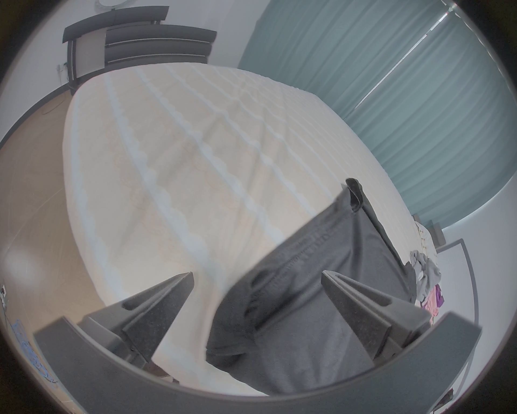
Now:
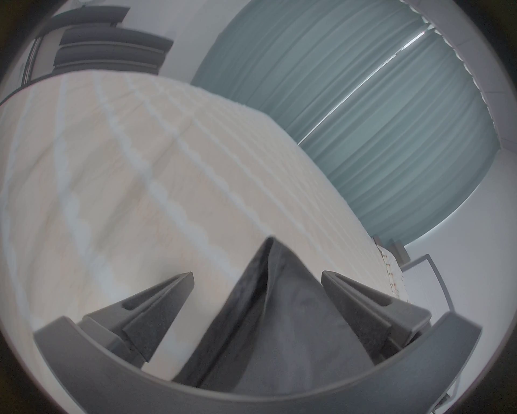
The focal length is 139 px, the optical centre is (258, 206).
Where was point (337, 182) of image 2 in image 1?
[380, 157]
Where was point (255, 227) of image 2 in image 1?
[328, 152]
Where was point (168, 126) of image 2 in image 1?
[279, 104]
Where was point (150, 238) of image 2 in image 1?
[298, 142]
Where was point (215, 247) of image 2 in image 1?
[317, 152]
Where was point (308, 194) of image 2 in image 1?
[353, 152]
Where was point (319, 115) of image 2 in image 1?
[362, 93]
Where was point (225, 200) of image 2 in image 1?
[315, 139]
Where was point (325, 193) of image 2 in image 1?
[367, 158]
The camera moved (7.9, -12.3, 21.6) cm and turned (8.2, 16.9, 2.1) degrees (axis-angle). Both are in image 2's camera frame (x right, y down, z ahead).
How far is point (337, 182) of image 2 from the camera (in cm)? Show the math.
Match in image 1: (380, 157)
Lens distortion: too large to triangulate
Depth by eye: about 124.1 cm
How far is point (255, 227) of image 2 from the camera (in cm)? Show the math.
Match in image 1: (328, 152)
Lens distortion: too large to triangulate
Depth by eye: about 17.4 cm
